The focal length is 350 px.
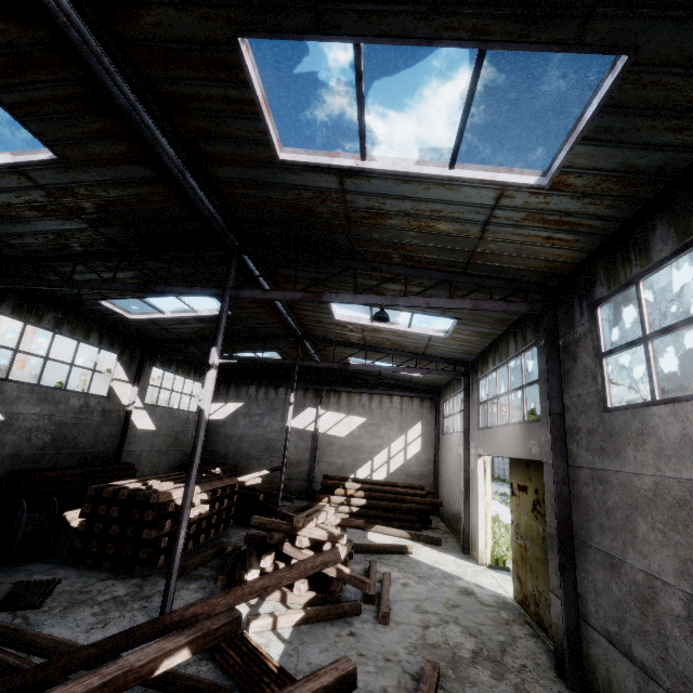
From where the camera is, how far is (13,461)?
11.6 metres

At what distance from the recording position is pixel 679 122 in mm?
4168

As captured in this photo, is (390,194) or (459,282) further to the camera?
(459,282)

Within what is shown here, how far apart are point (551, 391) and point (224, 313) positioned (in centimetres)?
788

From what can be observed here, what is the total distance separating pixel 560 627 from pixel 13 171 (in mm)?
14171

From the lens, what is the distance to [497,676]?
6406 mm

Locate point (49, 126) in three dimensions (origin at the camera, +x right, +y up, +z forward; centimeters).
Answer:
(-499, 370, 582)

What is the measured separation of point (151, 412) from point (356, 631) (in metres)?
15.5

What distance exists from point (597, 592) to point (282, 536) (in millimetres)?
6771

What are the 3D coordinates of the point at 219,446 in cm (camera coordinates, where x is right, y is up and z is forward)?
(-870, -685, 2370)

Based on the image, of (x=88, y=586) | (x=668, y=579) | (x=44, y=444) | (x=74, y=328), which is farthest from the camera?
(x=74, y=328)

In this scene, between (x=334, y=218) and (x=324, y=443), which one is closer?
(x=334, y=218)

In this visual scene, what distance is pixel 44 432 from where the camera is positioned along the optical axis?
12672 mm

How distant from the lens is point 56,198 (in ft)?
24.6

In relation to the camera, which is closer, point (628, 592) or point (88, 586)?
point (628, 592)

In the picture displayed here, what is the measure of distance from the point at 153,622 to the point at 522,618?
8.84m

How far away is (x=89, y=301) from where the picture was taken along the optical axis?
42.0 ft

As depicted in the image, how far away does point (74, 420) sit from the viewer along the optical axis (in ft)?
45.4

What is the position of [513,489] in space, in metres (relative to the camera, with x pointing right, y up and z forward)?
(5.02, -4.30, 10.39)

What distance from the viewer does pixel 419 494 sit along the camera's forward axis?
1788cm

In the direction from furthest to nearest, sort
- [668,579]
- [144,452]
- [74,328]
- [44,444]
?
[144,452]
[74,328]
[44,444]
[668,579]

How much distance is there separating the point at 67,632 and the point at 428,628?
7299 mm

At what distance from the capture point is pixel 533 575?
8805 mm
